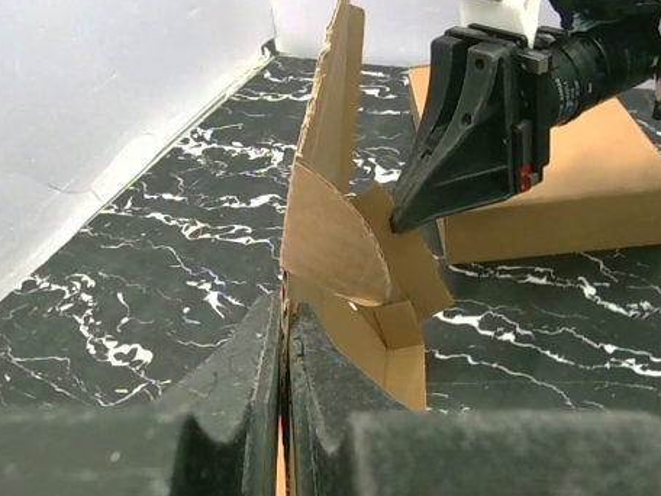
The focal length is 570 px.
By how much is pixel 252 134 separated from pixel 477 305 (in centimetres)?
38.0

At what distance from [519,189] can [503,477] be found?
1.196 feet

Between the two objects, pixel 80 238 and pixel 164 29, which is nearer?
pixel 80 238

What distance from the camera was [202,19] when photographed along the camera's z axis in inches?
30.37

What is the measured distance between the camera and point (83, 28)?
0.609 m

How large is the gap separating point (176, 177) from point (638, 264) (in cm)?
48.4

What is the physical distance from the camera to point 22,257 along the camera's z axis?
0.578 metres

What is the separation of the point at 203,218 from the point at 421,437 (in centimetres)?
58.6

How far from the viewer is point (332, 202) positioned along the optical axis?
0.385 ft

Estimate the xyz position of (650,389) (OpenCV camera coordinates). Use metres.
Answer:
(0.215, 0.095, 0.395)

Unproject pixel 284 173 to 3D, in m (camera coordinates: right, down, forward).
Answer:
(-0.052, -0.084, 0.641)

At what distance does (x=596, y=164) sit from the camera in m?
0.480

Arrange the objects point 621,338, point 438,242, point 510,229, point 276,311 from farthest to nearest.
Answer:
1. point 438,242
2. point 510,229
3. point 621,338
4. point 276,311

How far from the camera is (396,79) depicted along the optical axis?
2.512ft

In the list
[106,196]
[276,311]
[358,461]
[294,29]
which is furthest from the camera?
[294,29]

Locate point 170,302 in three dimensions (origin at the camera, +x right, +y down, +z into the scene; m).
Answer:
(-0.147, 0.050, 0.515)

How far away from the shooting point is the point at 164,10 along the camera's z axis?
0.709 meters

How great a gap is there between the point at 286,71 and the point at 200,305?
1.483 ft

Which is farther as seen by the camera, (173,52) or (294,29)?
(294,29)

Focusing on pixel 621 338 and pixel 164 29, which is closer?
pixel 621 338

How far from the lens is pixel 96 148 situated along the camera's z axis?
2.141 feet

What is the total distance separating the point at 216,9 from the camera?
0.791 meters

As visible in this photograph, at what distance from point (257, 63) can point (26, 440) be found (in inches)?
35.31
